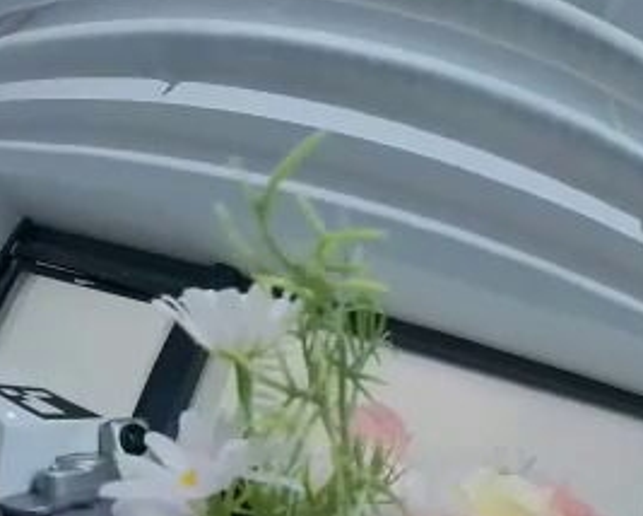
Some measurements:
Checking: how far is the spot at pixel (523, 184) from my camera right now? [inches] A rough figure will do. 32
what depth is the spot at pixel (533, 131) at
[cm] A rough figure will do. 66
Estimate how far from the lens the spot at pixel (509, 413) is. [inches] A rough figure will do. 36
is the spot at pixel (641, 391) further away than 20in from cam Yes
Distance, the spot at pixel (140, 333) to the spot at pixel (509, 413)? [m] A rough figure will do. 1.15
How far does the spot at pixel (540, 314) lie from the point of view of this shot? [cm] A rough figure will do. 79
